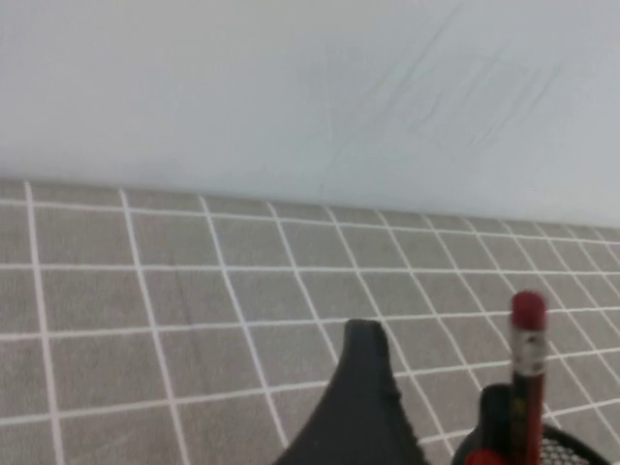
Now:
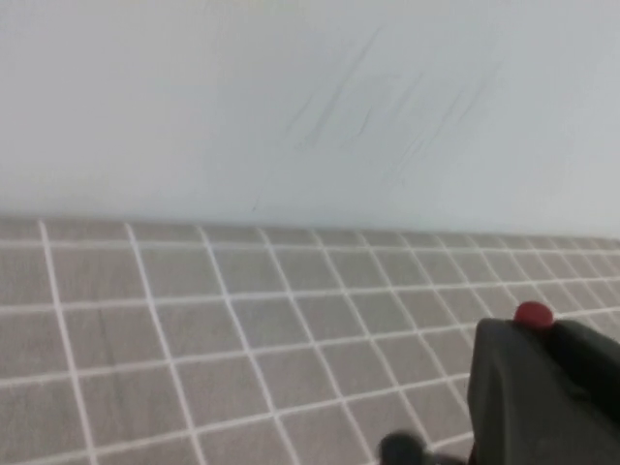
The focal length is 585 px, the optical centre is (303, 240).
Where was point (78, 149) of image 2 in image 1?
[160, 118]
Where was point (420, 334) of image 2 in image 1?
[488, 317]
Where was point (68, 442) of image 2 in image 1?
[149, 391]
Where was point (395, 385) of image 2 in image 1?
[464, 363]
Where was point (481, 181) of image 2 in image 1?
[552, 166]
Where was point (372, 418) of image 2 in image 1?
[441, 392]
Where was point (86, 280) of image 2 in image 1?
[164, 245]
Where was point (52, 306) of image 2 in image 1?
[133, 267]
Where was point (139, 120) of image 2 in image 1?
[217, 90]
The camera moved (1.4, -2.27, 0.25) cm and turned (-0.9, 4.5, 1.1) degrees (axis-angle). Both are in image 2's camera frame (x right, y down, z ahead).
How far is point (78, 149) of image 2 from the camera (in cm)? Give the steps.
Same point in image 1: (160, 118)
Lens distortion: small
Corrected for the turn = (160, 118) rotated by (0.9, -4.5, -1.1) degrees = (107, 109)
Parallax in y = 109 - 149 = -40 px
Pixels from centre = 109 - 240 = -131 px
Depth = (focal length * move down - pixels from centre * move ahead) / parallax = (585 * (-2.27) - (-131) * 0.25) / (-40) = (-1327.95 - (-32.75)) / (-40) = -1295.2 / (-40) = 32.4 cm
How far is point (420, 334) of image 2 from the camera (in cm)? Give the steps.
Same point in image 1: (488, 317)
Lens distortion: small
Corrected for the turn = (488, 317) rotated by (0.9, -4.5, -1.1) degrees = (440, 303)
Parallax in y = 303 - 334 = -31 px
Pixels from centre = 303 - 240 = 63 px
Depth = (focal length * move down - pixels from centre * move ahead) / parallax = (585 * (-2.27) - 63 * 0.25) / (-31) = (-1327.95 - 15.75) / (-31) = -1343.7 / (-31) = 43.3 cm
